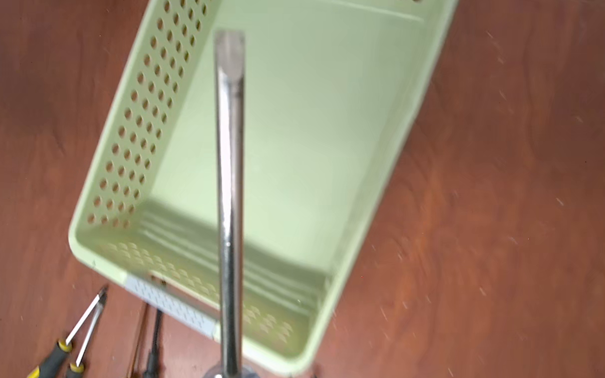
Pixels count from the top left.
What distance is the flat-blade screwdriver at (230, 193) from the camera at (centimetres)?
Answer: 6.1 cm.
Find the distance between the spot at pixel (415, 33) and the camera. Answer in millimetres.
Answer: 326 mm.
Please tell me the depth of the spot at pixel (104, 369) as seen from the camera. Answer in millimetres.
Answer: 303 mm.
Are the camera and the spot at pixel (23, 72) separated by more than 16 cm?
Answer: Yes.
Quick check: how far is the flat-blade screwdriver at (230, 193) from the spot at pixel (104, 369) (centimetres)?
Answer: 35.7 cm.
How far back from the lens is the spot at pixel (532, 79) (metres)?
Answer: 0.312 m.
